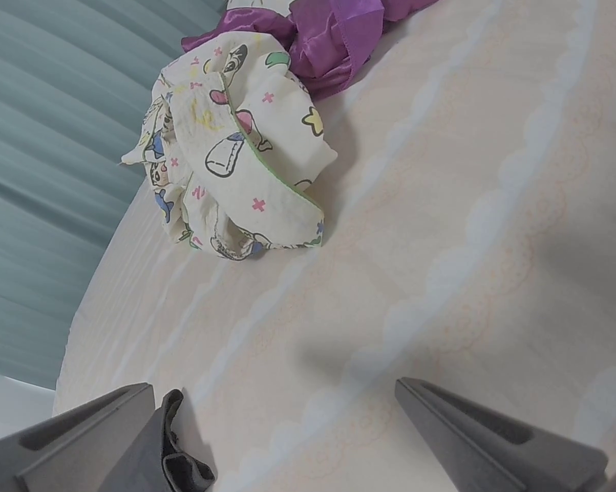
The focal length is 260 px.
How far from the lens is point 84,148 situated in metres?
1.040

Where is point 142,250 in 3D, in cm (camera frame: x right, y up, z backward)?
(-33.5, -0.7, -47.4)

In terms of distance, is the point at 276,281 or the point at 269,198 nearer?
the point at 269,198

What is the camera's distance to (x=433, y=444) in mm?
68

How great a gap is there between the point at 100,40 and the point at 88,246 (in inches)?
45.53

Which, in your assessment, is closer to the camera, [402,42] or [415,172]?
[415,172]

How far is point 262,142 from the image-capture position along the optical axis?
0.499 feet

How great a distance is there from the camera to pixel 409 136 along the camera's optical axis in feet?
0.502

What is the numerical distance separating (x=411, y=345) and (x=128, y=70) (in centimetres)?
157.0

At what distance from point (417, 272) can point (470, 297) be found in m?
0.026

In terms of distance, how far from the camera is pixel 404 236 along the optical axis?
129mm

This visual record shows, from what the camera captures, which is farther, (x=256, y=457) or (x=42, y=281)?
(x=42, y=281)

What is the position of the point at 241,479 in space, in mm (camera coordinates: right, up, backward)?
(-34, -136, -119)

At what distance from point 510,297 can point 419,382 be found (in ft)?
0.152

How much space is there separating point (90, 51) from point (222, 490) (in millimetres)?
1636

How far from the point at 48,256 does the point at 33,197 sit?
391 millimetres

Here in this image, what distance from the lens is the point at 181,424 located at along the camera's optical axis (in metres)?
0.172

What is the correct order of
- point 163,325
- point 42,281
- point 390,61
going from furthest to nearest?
point 42,281, point 163,325, point 390,61

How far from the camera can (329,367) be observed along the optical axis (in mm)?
123

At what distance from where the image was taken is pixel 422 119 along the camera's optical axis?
0.496ft

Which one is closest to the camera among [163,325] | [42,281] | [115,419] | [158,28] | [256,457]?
[115,419]

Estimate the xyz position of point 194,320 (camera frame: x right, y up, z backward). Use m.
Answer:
(-0.102, -0.068, -0.222)

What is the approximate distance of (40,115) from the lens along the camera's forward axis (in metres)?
0.834
